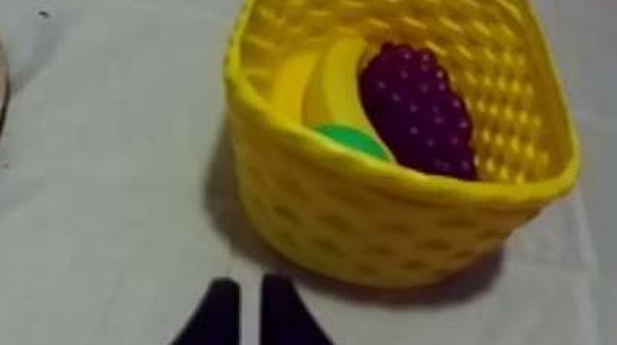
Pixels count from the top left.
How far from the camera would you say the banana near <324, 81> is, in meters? 0.376m
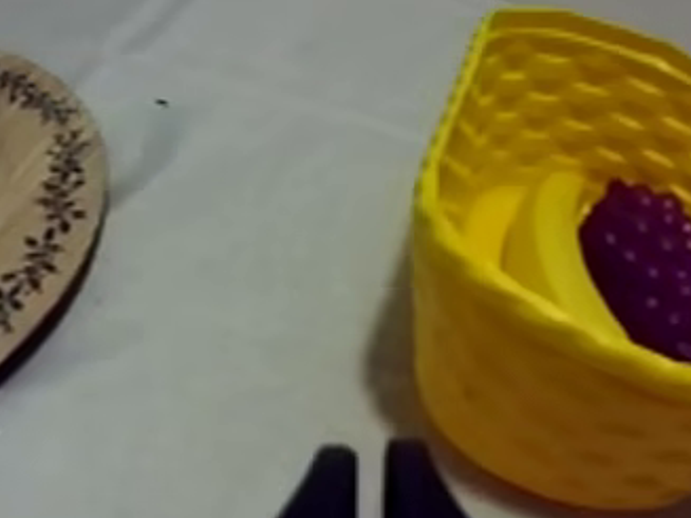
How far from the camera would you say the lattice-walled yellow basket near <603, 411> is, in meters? 0.244m
